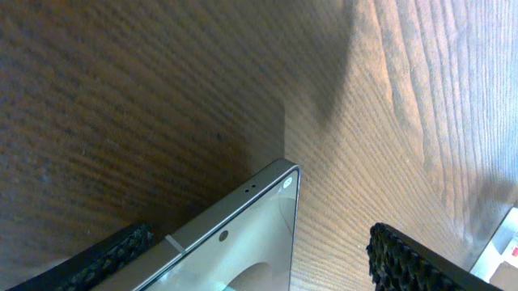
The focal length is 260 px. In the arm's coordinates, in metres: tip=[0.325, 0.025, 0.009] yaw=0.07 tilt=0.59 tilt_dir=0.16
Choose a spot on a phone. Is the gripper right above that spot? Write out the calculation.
Phone: at (227, 253)
Going straight down, the gripper lands at: (247, 227)
Offset right in the image ~ -0.011 m
Offset up in the image ~ -0.007 m
Image right, in the arm's axes = (cos(yaw), sin(yaw)) = (cos(0.07), sin(0.07)) = (0.998, 0.070)
Image up, in the arm's axes = (-sin(yaw), cos(yaw)) = (-0.070, 0.998)
Move = offset right * image right + offset up * image up = -0.011 * (0.998, 0.070) + (-0.007) * (-0.070, 0.998) = (-0.010, -0.008) m
New position = tip + move = (0.325, 0.025) + (-0.010, -0.008) = (0.315, 0.017) m
Length of the move = sqrt((-0.010)**2 + (-0.008)**2) = 0.013 m
Lined up (within 0.02 m)? 0.013 < 0.02, so yes
